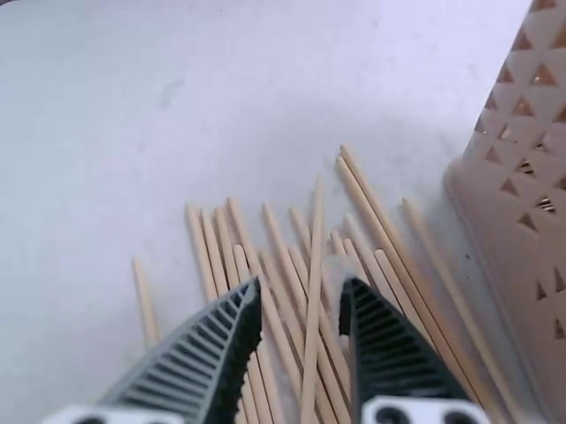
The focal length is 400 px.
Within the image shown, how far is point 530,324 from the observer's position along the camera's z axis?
166 millimetres

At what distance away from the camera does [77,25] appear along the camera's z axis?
1.024ft

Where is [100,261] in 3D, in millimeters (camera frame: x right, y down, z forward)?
(-103, 27, 225)

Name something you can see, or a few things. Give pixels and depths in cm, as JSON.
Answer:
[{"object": "white table", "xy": [133, 107], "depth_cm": 26.9}]

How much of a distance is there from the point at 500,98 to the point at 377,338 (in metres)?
0.110

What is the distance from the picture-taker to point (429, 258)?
0.202 m

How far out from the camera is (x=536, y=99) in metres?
0.131

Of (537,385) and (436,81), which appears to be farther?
(436,81)

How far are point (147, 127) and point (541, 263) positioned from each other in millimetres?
228

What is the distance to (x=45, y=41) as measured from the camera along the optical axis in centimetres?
30.9

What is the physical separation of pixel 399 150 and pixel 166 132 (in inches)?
5.70

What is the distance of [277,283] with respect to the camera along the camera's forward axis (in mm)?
206

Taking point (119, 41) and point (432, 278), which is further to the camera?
point (119, 41)

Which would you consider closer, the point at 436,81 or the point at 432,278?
the point at 432,278

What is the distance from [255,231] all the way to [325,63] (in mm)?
125

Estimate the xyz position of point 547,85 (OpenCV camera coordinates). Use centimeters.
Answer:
(8.3, -4.0, 12.5)

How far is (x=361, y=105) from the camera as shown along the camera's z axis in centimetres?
24.6

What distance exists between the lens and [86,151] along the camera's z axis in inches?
10.17
